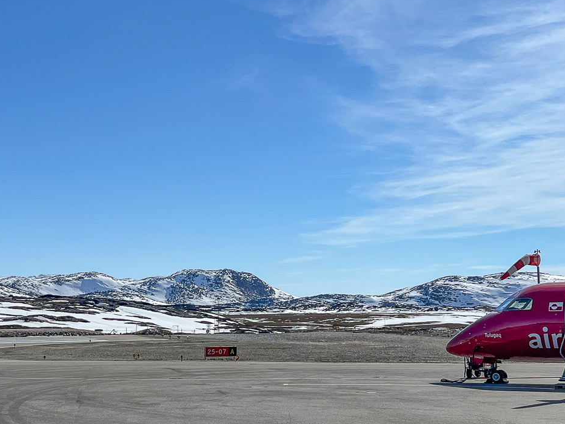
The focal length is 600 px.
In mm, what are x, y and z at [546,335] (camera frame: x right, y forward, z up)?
(12146, 27783, -5664)

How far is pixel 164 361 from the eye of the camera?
147ft

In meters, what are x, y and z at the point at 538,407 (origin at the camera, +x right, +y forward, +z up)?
(8.32, 19.64, -6.36)

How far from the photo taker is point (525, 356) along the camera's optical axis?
1116 inches

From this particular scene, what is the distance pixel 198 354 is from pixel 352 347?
55.3 ft

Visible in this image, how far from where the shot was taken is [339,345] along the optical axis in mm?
65398

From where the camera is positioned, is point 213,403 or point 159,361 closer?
point 213,403

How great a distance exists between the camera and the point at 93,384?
2693 centimetres

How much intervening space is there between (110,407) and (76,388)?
21.6 ft

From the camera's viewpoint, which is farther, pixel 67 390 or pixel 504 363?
pixel 504 363

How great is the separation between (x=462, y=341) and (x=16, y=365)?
27948mm

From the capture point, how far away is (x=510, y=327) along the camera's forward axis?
2839cm

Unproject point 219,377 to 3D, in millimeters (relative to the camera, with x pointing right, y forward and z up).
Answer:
(-3161, 30467, -8341)

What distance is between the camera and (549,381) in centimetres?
2967

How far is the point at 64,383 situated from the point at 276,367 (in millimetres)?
13733

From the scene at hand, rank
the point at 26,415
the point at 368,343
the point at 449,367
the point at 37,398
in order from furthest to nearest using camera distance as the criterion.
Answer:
1. the point at 368,343
2. the point at 449,367
3. the point at 37,398
4. the point at 26,415

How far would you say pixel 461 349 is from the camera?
2936cm

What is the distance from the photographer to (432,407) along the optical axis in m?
19.4

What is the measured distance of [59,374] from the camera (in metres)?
32.4

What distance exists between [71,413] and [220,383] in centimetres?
1049

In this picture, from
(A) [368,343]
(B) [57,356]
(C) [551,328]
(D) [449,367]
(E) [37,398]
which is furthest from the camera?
(A) [368,343]

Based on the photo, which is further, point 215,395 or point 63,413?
point 215,395

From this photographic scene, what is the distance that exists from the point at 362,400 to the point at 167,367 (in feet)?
63.9
